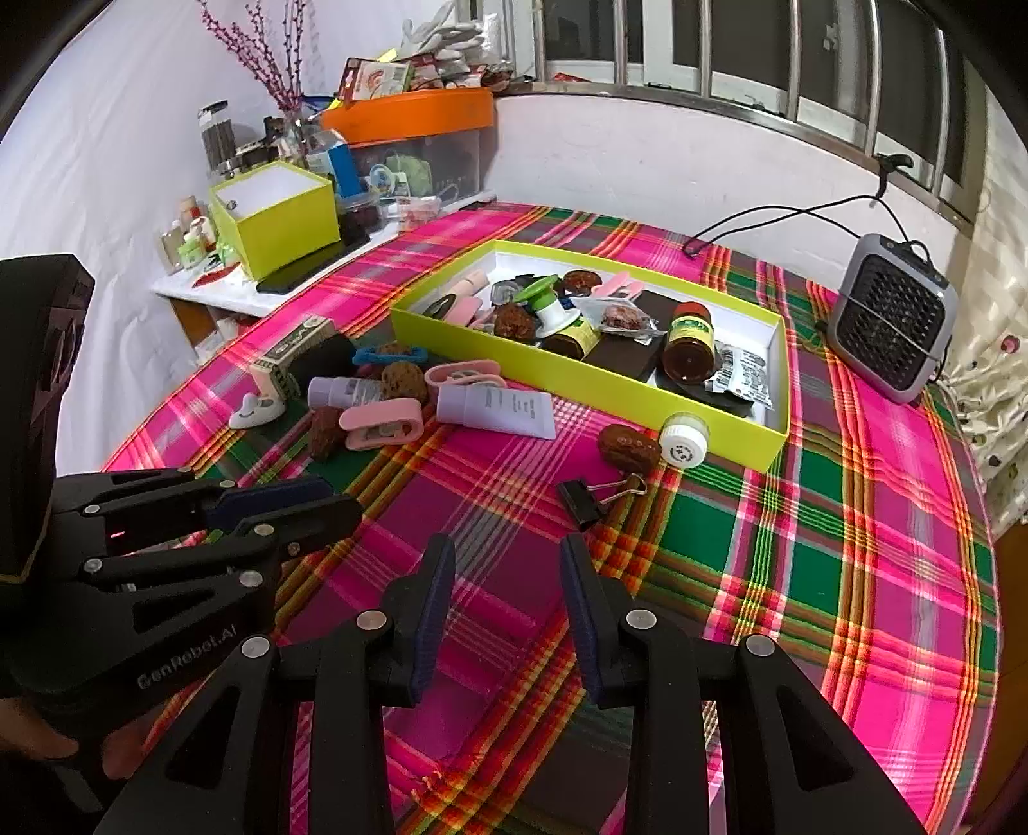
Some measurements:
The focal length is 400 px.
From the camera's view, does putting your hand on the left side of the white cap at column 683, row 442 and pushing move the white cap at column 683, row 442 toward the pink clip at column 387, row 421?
No
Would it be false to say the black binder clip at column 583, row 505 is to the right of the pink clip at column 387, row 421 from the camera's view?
No
